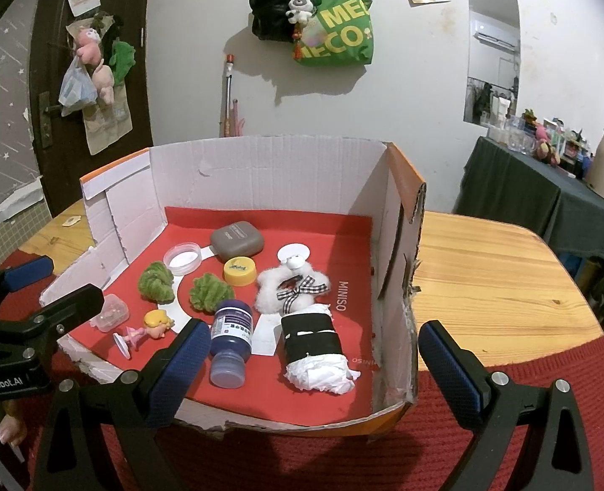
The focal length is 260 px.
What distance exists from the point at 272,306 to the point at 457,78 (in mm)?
1212

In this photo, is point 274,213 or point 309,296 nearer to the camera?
point 309,296

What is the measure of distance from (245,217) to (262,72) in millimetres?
1125

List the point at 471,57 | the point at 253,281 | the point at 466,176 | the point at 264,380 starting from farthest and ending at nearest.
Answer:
1. the point at 466,176
2. the point at 471,57
3. the point at 253,281
4. the point at 264,380

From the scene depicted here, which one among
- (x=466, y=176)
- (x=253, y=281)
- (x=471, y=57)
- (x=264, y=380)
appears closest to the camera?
(x=264, y=380)

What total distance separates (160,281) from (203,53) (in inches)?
55.78

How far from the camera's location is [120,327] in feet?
0.537

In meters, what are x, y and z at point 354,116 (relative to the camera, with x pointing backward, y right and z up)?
(-1.084, 0.237, 0.604)

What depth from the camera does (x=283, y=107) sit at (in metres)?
1.130

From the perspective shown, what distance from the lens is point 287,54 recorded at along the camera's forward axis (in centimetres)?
97.2

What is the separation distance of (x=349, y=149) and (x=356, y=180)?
0.031 meters

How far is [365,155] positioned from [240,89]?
1191 mm

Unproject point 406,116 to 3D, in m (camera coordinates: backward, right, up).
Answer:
(-1.017, 0.473, 0.595)

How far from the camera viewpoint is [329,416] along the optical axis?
0.384 feet

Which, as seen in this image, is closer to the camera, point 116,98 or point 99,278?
point 99,278

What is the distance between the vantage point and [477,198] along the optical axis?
99.7 centimetres

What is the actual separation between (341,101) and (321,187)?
3.343ft

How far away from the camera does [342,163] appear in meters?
0.241

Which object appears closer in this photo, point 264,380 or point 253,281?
point 264,380

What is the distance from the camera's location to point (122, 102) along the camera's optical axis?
91.7 cm

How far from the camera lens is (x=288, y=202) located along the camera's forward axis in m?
0.268

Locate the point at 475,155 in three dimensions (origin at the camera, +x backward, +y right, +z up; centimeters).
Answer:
(-94.1, 79.2, 42.0)

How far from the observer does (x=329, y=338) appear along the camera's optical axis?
5.32 inches
